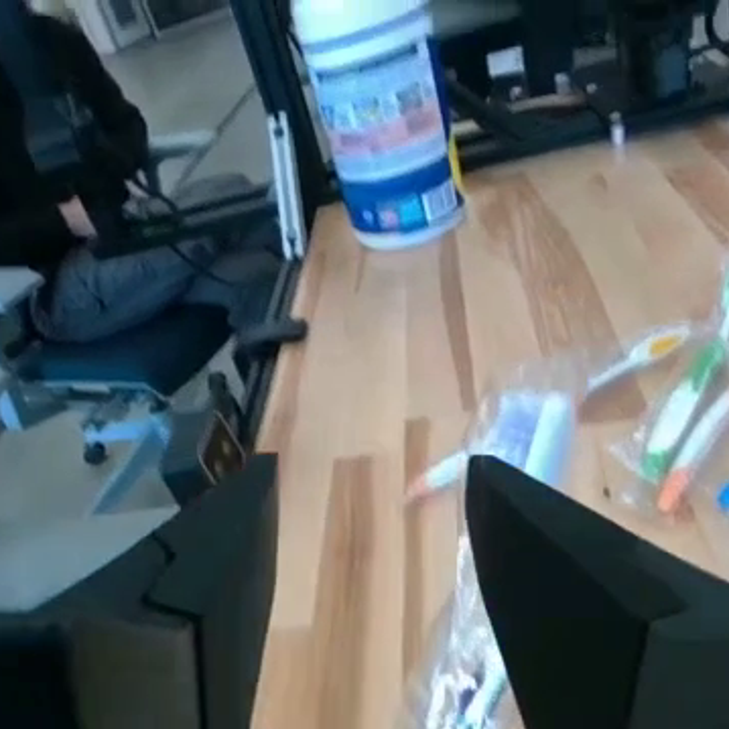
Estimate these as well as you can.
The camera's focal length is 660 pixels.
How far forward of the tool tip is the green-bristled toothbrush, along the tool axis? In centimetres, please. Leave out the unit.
21
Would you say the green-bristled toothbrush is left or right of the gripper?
right
